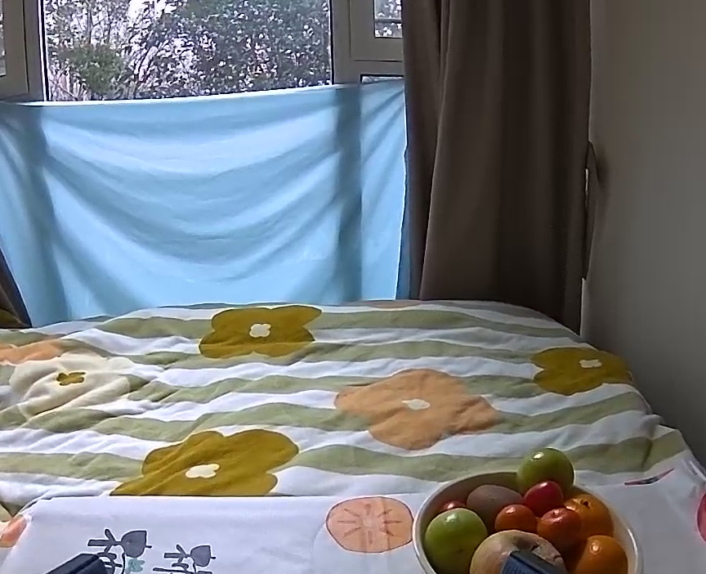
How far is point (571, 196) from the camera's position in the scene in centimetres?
162.7

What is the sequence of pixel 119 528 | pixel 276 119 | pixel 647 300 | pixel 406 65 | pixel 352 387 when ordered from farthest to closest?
pixel 276 119 → pixel 406 65 → pixel 647 300 → pixel 352 387 → pixel 119 528

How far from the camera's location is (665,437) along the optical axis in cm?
94.6

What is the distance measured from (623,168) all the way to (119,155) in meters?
1.378

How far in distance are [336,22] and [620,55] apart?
2.569 ft

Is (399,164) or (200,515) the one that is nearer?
(200,515)

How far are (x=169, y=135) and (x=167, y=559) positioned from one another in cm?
143.9

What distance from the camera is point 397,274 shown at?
1.881m

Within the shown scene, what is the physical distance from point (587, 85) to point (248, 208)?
1.031 meters

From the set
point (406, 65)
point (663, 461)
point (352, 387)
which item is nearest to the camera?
point (663, 461)

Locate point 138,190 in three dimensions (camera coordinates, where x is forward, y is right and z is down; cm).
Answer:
(170.8, -61.8, -30.1)

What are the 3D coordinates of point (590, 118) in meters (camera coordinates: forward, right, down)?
(1.585, 0.662, -0.496)

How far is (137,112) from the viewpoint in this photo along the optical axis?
5.406 ft

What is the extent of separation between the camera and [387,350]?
1315 millimetres

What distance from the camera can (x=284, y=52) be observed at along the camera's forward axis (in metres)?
1.695

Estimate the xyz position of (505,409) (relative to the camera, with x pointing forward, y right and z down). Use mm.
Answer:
(1099, 287, 219)

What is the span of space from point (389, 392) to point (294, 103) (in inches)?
37.69

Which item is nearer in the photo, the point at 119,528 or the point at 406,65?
the point at 119,528

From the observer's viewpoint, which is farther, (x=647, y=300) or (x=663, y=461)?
(x=647, y=300)

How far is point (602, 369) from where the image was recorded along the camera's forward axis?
1.211m

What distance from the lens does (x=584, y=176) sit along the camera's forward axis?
5.210ft

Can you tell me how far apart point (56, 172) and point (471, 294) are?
1.270 m

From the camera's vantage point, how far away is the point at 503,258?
1735 millimetres
